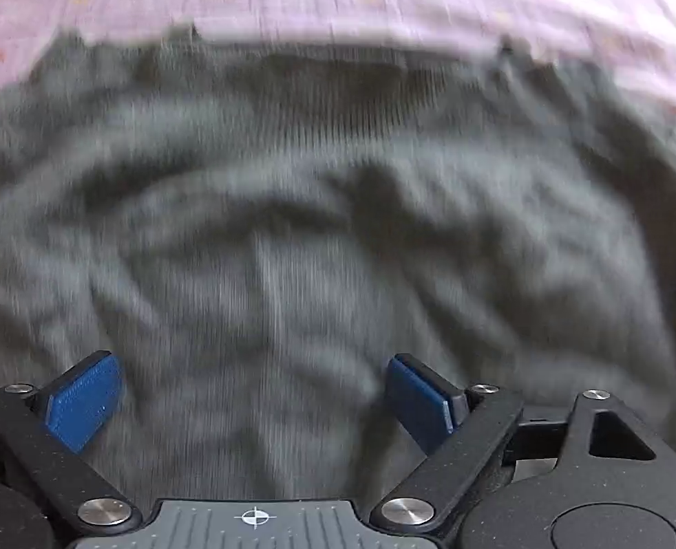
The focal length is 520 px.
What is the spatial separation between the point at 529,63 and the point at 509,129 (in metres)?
0.05

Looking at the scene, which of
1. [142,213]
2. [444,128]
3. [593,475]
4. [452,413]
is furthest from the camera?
[444,128]

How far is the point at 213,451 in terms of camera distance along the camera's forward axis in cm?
15.6

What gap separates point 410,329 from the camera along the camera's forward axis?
0.18 metres

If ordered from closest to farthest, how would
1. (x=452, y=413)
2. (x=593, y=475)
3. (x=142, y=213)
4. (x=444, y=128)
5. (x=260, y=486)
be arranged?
(x=593, y=475)
(x=452, y=413)
(x=260, y=486)
(x=142, y=213)
(x=444, y=128)

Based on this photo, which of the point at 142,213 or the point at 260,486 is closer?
the point at 260,486

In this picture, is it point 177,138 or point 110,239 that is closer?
point 110,239

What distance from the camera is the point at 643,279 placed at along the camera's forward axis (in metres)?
0.20

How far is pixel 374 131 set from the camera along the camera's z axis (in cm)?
21.8

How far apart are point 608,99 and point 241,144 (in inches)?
8.05

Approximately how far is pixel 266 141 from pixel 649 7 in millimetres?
342

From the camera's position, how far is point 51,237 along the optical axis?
174mm

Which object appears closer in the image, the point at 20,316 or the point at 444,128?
the point at 20,316

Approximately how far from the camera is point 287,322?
17.6 cm

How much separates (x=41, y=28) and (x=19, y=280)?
0.525ft

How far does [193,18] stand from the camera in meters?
0.24

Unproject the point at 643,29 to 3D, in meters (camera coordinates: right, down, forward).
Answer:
(0.235, -0.172, 0.297)

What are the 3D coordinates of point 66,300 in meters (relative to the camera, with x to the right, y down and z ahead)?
(-0.096, 0.011, 0.165)

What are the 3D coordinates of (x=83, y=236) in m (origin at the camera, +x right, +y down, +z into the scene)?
(-0.095, -0.014, 0.175)

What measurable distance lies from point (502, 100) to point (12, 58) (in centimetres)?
25.9

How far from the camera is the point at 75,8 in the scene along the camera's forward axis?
0.23 metres

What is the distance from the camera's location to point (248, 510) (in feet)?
0.21

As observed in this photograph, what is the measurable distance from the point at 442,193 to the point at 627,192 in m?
0.11
